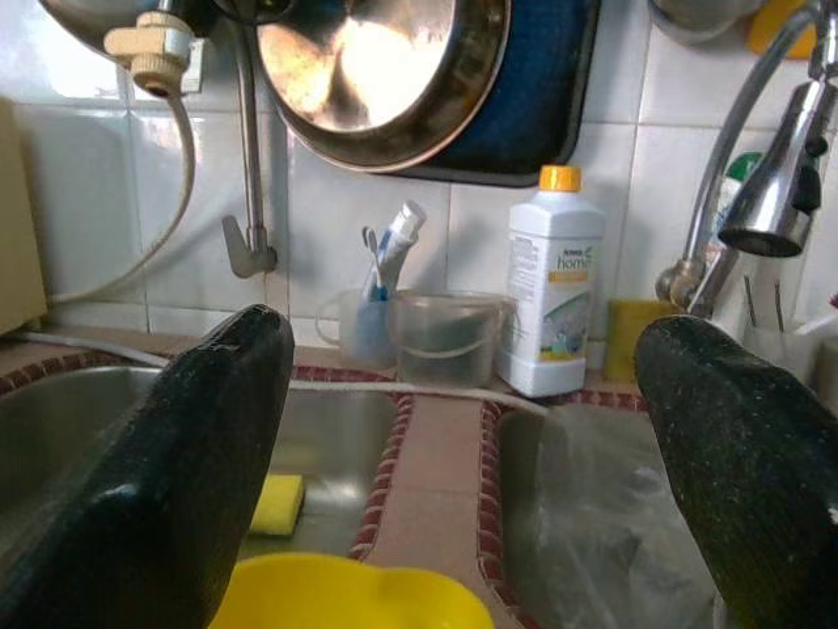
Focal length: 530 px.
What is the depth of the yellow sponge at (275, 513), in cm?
53.9
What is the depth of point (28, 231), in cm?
59.7
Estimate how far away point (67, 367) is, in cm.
55.5
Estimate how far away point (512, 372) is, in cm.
52.3
